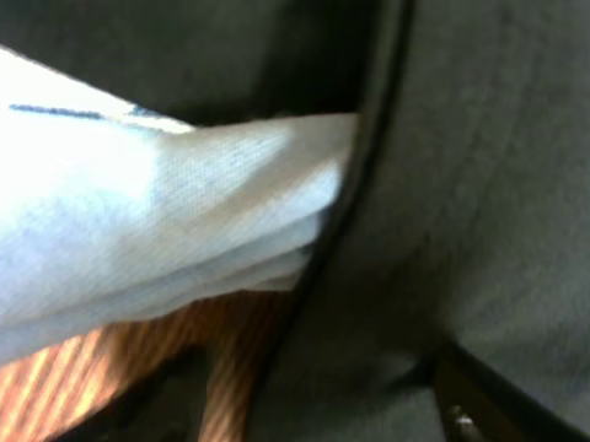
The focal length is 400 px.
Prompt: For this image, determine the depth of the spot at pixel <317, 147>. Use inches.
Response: 2.8 inches

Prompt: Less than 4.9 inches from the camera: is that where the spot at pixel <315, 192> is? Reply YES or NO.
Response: YES

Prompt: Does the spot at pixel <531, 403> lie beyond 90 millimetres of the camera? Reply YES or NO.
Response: NO

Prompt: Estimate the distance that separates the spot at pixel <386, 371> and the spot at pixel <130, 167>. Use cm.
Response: 7.0 centimetres

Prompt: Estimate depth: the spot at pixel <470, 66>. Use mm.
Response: 78 millimetres

